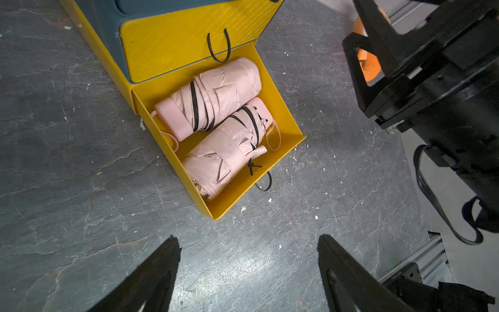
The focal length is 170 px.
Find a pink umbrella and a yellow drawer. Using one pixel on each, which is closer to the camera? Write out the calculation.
Pink umbrella: at (222, 89), depth ≈ 24.9 cm
Yellow drawer: at (163, 41), depth ≈ 14.4 cm
Compare the depths: 14.4 < 24.9
Closer: yellow drawer
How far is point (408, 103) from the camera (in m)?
0.14
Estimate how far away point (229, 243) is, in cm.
25.5
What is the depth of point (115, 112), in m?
0.22
